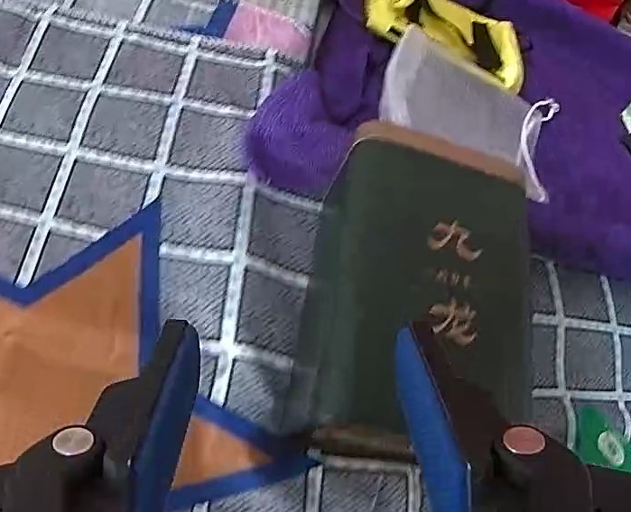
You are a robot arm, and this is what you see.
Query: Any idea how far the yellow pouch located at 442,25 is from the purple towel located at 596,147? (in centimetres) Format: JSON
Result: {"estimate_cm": 13.5}
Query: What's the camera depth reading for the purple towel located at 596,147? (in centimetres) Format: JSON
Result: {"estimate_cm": 33.8}
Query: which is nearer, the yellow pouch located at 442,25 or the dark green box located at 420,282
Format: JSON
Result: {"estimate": "dark green box"}
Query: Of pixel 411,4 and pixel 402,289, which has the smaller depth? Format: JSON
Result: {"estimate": "pixel 402,289"}
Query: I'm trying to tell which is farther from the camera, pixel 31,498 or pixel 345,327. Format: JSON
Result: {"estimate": "pixel 345,327"}
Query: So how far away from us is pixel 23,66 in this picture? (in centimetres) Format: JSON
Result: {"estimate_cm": 24.2}
